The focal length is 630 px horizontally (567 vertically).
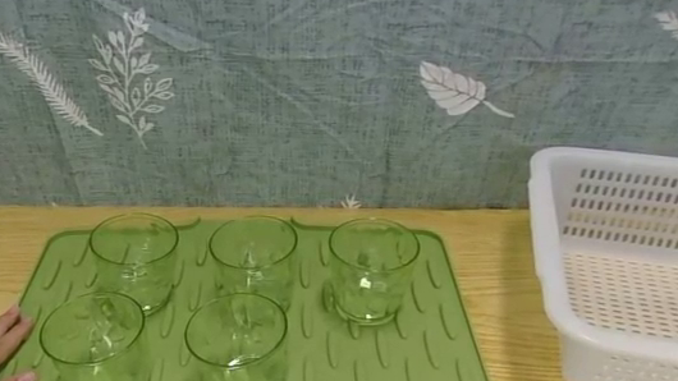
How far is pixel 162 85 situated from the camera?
58.8 cm

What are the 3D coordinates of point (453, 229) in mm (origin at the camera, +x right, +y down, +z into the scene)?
(116, 46, 675)

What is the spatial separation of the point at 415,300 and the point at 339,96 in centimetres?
22.3

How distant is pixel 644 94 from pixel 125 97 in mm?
492

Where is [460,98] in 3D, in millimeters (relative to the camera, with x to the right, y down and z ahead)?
(112, -96, 623)

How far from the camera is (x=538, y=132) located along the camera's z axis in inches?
25.76

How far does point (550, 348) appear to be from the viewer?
559 millimetres

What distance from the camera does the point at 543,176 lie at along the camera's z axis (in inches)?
23.22

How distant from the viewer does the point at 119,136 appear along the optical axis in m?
0.623

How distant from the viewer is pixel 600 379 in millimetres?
487

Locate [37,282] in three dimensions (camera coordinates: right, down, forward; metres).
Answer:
(-0.285, 0.096, 0.565)

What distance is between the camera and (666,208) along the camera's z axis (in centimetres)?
64.4

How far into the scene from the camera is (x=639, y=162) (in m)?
0.639

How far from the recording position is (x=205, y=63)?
1.902 feet
